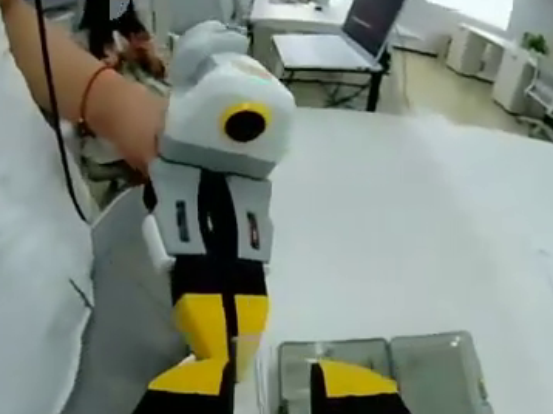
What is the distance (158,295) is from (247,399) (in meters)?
0.151

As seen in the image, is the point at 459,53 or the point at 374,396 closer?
the point at 374,396

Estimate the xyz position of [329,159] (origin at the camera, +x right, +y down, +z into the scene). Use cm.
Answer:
(10.6, -9.4, 64.1)

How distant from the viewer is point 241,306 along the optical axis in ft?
0.555

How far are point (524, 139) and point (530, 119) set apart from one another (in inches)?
114.30

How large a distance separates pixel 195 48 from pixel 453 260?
0.471 meters

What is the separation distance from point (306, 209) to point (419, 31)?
5014 millimetres

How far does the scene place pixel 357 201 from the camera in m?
0.549

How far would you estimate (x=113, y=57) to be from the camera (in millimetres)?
1116

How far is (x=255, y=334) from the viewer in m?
0.165

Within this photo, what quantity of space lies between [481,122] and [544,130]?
94.8cm

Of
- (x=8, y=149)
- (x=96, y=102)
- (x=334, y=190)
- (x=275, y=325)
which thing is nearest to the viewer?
(x=8, y=149)

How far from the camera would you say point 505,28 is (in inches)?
148.48

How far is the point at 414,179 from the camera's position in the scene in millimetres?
611

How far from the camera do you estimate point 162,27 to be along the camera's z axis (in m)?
2.938

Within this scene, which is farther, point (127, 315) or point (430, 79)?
point (430, 79)

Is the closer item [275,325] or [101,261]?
[101,261]

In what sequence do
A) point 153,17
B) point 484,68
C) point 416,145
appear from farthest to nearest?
1. point 484,68
2. point 153,17
3. point 416,145

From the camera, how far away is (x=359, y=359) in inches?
13.00

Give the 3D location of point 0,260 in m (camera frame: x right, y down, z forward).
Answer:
(-0.164, 0.030, 0.141)

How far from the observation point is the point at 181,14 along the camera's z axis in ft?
7.767

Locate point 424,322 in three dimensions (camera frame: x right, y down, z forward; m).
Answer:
(0.194, 0.150, 0.379)

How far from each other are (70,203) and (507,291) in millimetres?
584
